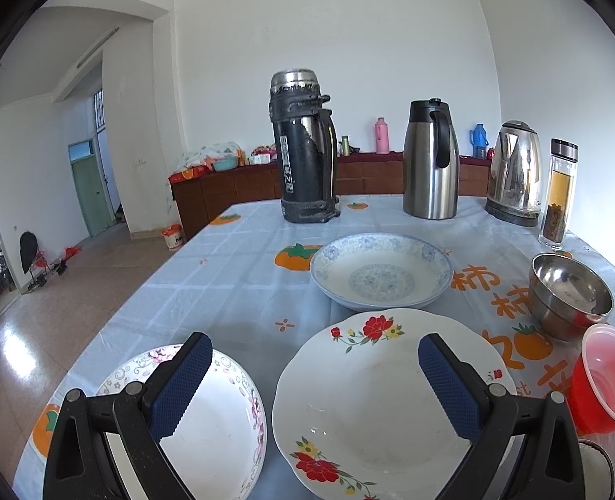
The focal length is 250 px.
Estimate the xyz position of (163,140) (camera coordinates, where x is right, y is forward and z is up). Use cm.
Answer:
(-181.6, 257.0, 140.2)

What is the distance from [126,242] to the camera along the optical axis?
3.261 m

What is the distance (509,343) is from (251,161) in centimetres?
251.6

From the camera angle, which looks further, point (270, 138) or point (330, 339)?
point (270, 138)

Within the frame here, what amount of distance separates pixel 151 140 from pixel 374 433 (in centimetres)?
358.6

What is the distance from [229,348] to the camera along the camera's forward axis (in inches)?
9.22

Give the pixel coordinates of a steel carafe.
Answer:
(432,161)

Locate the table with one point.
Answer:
(230, 275)

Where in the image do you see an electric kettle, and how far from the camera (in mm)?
[516,173], 416 mm

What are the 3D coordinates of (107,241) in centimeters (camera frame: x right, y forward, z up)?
(-369.0, 355.5, 21.2)

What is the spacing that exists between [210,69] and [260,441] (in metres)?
3.171

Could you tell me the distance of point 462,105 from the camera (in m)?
1.899

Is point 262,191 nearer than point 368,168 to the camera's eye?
No

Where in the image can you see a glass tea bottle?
[559,193]

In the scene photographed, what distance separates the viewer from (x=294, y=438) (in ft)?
0.408

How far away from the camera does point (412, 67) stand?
1850 millimetres

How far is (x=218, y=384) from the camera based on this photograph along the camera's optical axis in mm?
182

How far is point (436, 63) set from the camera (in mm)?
1764

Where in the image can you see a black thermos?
[305, 149]

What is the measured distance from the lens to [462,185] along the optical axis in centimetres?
193.2

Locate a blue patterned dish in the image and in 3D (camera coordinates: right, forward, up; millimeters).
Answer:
(381, 271), at (98, 322, -28)

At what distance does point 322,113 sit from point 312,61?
2.268 m

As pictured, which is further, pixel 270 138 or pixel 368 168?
pixel 270 138
